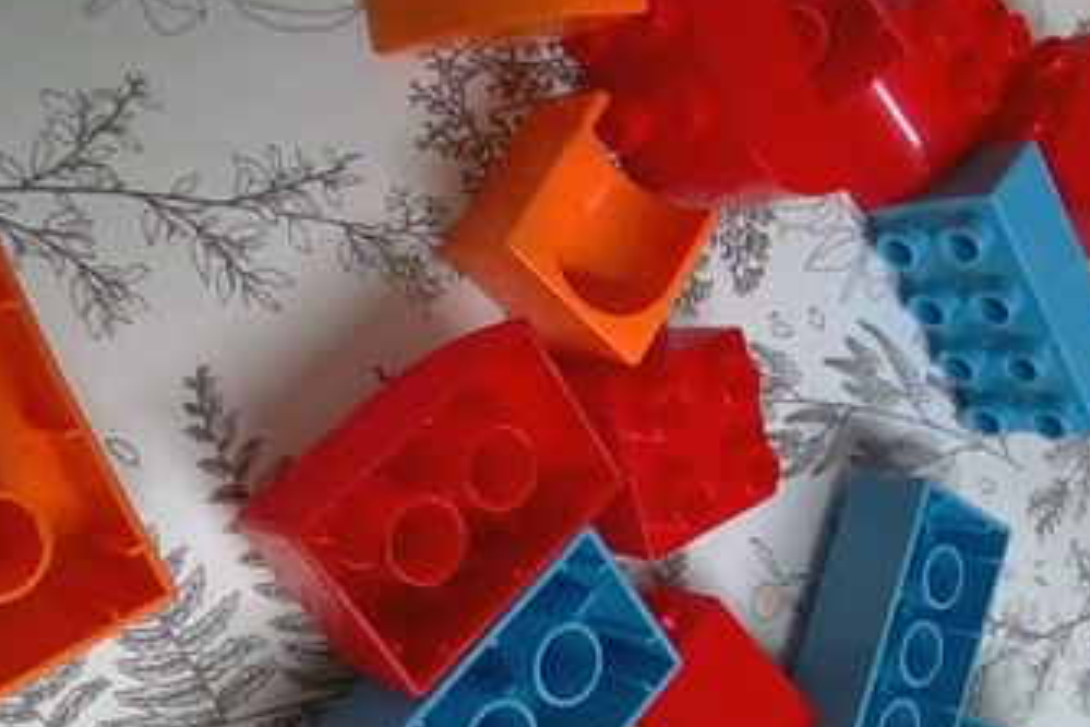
[request] I'd like the distance from the camera to the blue brick at (990, 260).
a) 10.0 inches
b) 3.6 inches
c) 6.0 inches
[reply] a
[request] What width must the gripper clear to close on the blue brick at (990, 260)?
a) 3.0 inches
b) 1.4 inches
[reply] b
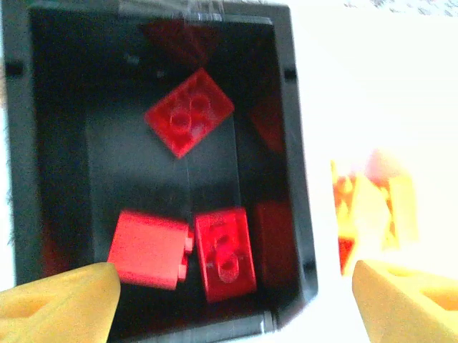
[request] I'd like the distance from the camera to the red lego at (197, 106).
a) 6.9 inches
b) 14.1 inches
c) 28.9 inches
[reply] a
[request] What width must the gripper clear to close on the red lego at (197, 106)?
a) 2.2 inches
b) 1.3 inches
c) 0.8 inches
d) 0.5 inches
[reply] b
